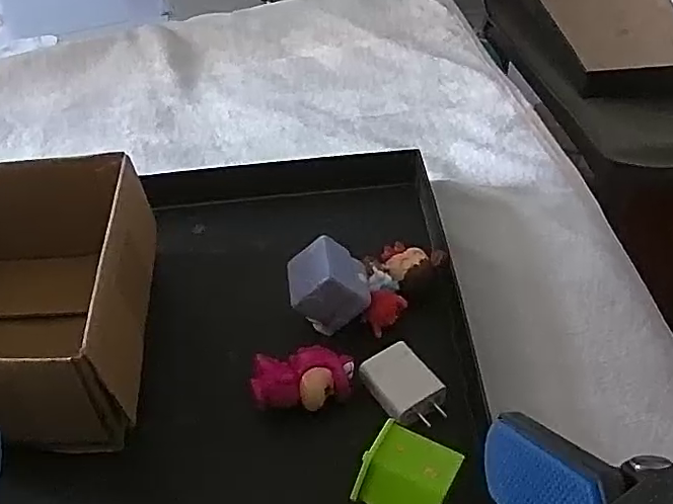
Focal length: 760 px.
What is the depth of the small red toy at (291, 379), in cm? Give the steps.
Real span: about 6.3 cm
Edge pixels: (250, 379), (352, 379)
Span in the image = 352 - 250 = 102 px
Depth = focal length * real span / span in the image = 760 * 6.3 / 102 = 46.9 cm
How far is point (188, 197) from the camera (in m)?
0.64
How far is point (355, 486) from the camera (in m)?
0.39
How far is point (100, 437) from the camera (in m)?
0.44
